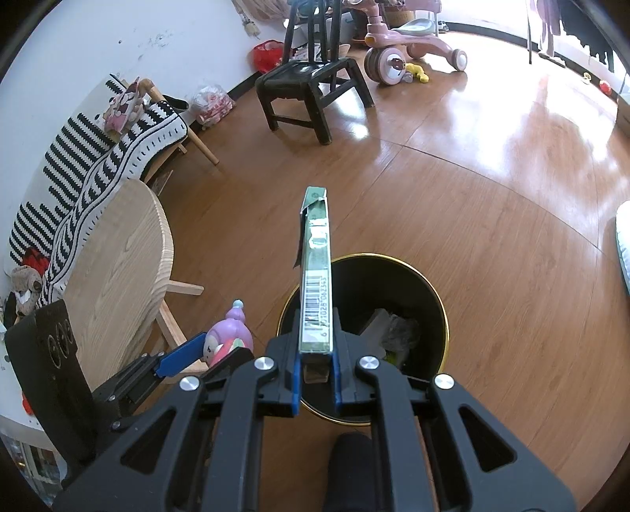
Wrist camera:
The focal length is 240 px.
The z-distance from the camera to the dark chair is 707 mm.
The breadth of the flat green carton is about 13 mm.
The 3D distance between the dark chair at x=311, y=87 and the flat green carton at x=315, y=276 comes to 864 mm.
